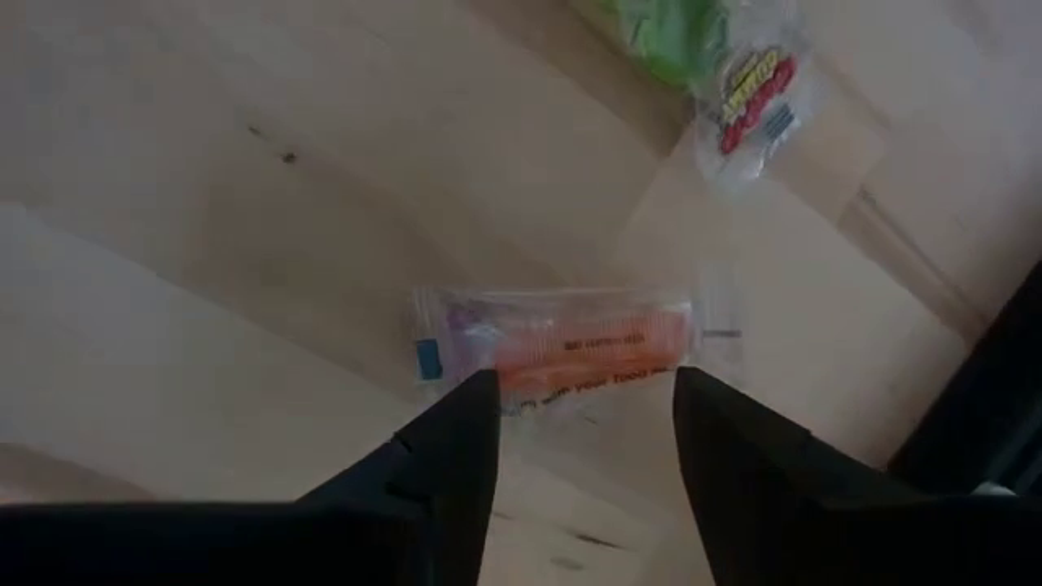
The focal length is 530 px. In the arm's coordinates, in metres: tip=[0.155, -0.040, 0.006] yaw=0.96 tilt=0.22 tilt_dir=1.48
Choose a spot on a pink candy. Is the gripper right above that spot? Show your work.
Pink candy: at (560, 352)
Going straight down, the gripper lands at: (554, 354)
Error right in the image ~ 0.002 m
Error up in the image ~ 0.000 m
Image right, in the arm's axes = (cos(yaw), sin(yaw)) = (cos(0.96), sin(0.96)) = (0.574, 0.819)
Image up, in the arm's axes = (-sin(yaw), cos(yaw)) = (-0.819, 0.574)
Move = error right * image right + error up * image up = 0.002 * (0.574, 0.819) + 0.000 * (-0.819, 0.574) = (0.001, 0.002) m
New position = tip + move = (0.155, -0.040) + (0.001, 0.002) = (0.156, -0.038) m
Distance to move = sqrt(0.001**2 + 0.002**2) = 0.002 m
Lined up (within 0.02 m)? 0.002 < 0.02, so yes
